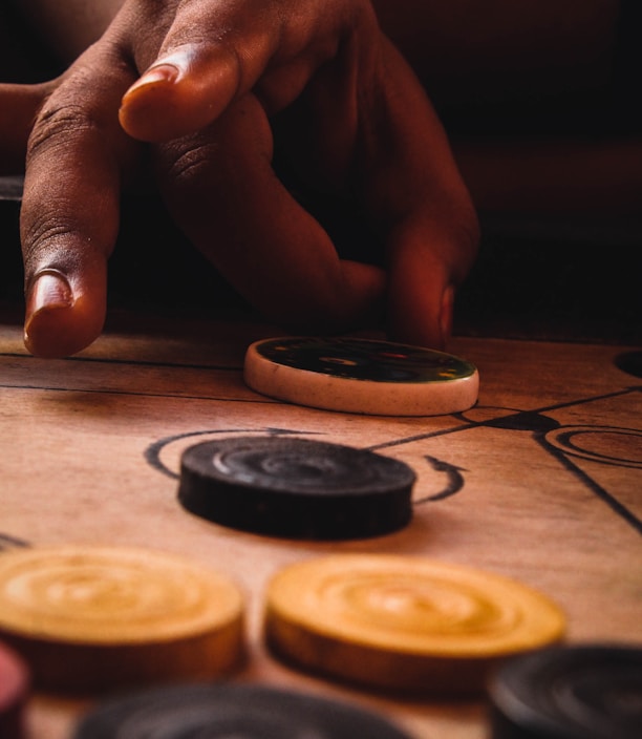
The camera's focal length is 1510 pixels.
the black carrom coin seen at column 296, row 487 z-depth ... 19.3cm
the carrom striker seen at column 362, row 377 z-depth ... 25.9cm
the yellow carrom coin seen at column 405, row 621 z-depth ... 16.4cm
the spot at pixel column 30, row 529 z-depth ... 18.7cm
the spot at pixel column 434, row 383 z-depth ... 25.8cm
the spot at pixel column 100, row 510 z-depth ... 19.5cm
